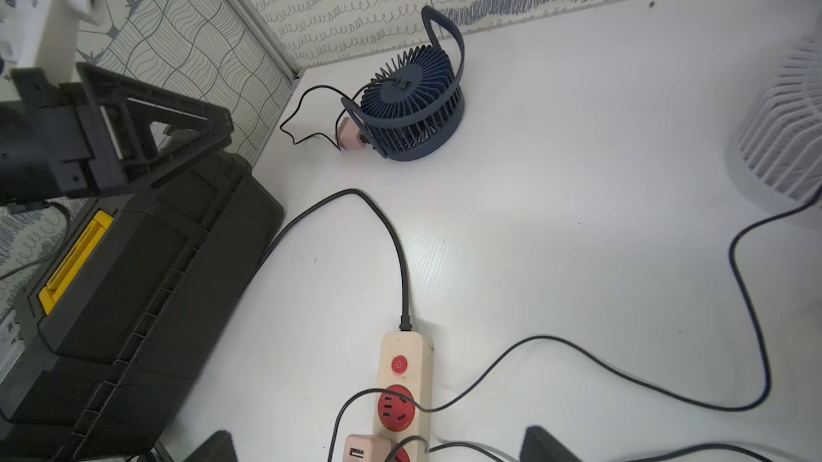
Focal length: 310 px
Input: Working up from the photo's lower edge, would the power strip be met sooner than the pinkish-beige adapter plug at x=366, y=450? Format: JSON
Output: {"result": "no"}
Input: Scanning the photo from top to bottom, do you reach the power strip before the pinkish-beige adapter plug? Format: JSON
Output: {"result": "yes"}
